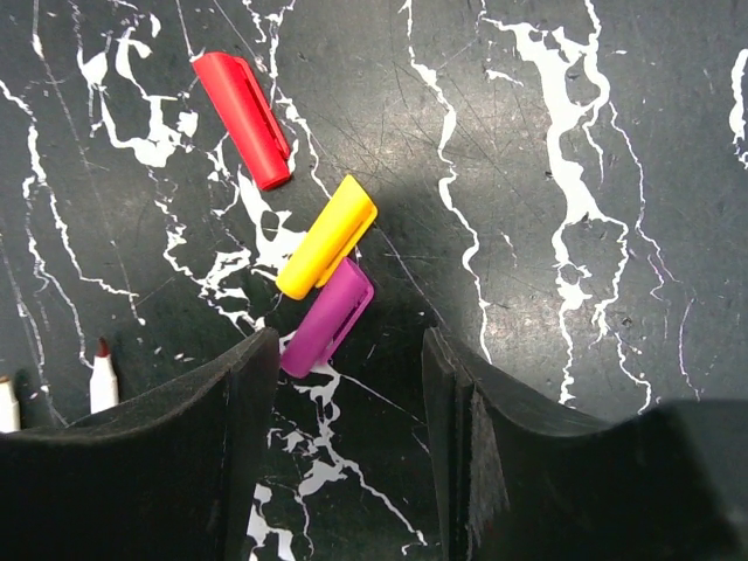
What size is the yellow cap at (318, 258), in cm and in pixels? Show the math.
Actual size ≈ 4.0 cm
Endpoints: (292, 297), (364, 192)
Size in pixels = √((364 - 292)² + (297 - 192)²) = 127 px
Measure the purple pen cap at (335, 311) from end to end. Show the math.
Actual size ≈ 4.2 cm
Endpoints: (292, 376), (361, 272)
Size in pixels = √((361 - 292)² + (376 - 272)²) = 125 px
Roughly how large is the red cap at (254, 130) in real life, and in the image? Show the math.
Actual size ≈ 4.2 cm
Endpoints: (214, 53), (283, 183)
Size in pixels = √((283 - 214)² + (183 - 53)²) = 147 px
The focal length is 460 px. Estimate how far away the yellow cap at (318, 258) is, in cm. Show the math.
Distance from the camera = focal length · actual size / size in pixels = 460 · 4.0 / 127 = 14.5 cm
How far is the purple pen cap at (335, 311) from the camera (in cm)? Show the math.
Distance from the camera = focal length · actual size / size in pixels = 460 · 4.2 / 125 = 15.5 cm
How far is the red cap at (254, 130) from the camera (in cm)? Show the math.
Distance from the camera = focal length · actual size / size in pixels = 460 · 4.2 / 147 = 13.1 cm
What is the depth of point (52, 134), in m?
0.15
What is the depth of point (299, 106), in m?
0.14
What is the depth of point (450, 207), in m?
0.15
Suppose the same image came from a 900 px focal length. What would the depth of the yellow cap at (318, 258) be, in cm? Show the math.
Distance from the camera = focal length · actual size / size in pixels = 900 · 4.0 / 127 = 28.3 cm
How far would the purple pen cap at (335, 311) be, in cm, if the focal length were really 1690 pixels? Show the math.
Distance from the camera = focal length · actual size / size in pixels = 1690 · 4.2 / 125 = 56.8 cm
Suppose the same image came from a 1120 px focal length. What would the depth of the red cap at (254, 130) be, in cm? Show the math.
Distance from the camera = focal length · actual size / size in pixels = 1120 · 4.2 / 147 = 32.0 cm
